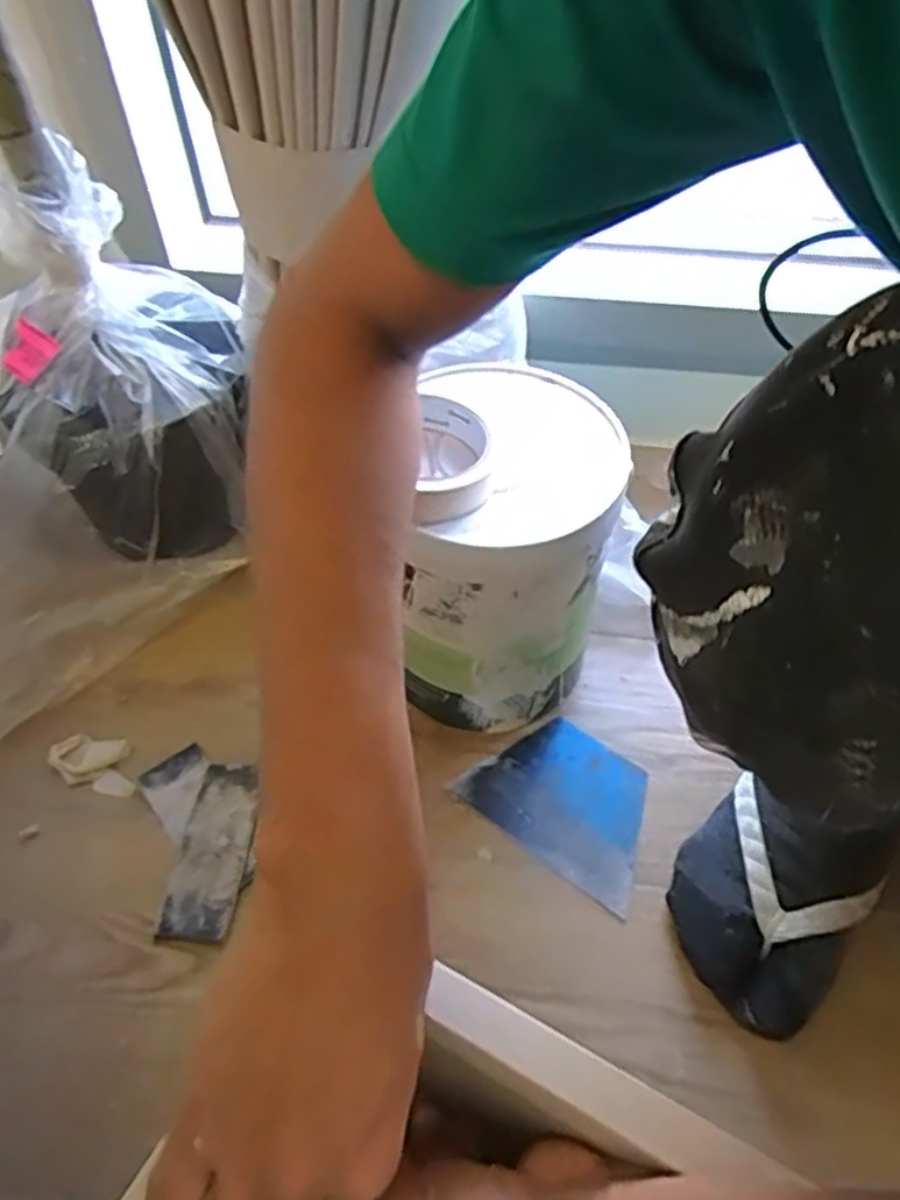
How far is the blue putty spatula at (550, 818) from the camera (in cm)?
57.3
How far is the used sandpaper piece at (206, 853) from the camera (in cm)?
53.6
